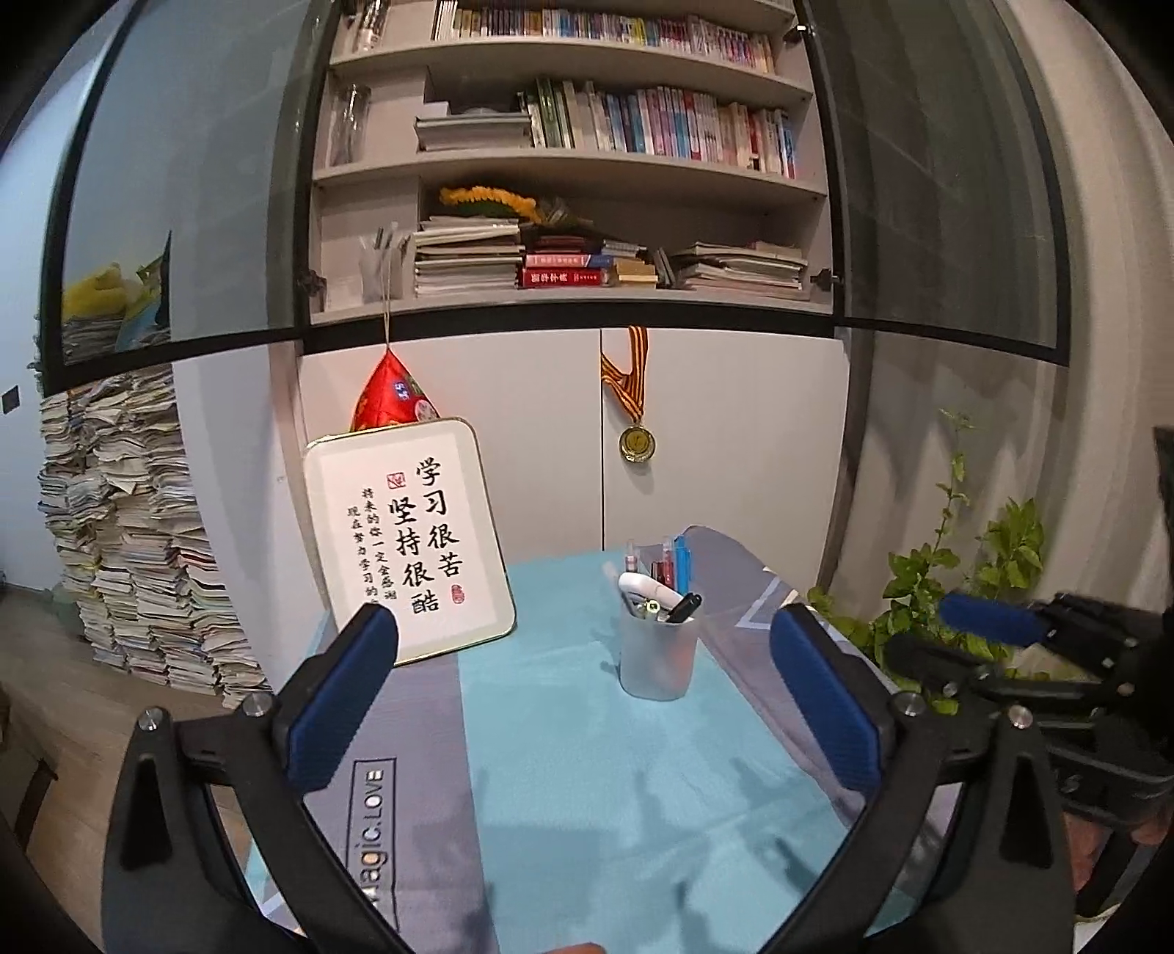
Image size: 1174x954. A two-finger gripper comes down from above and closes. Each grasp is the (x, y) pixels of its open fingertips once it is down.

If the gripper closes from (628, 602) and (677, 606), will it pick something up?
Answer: No

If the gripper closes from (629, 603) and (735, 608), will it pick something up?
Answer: No

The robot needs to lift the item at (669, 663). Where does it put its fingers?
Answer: [[609, 599], [708, 618]]

